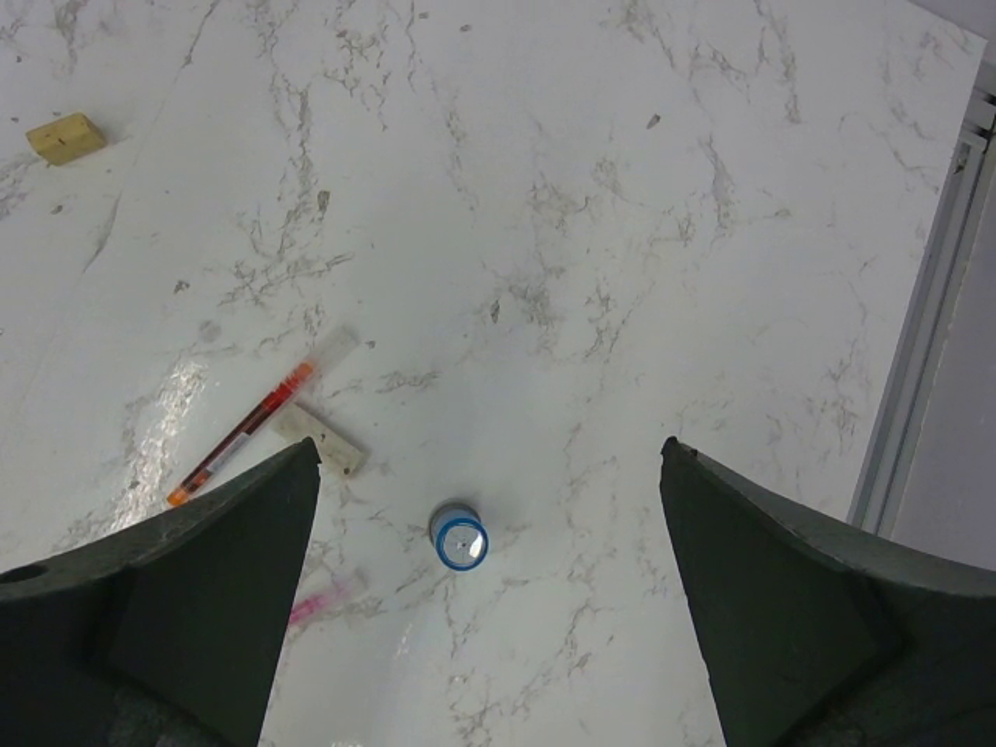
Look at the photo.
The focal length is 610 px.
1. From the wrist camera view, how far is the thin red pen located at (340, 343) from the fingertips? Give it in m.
0.250
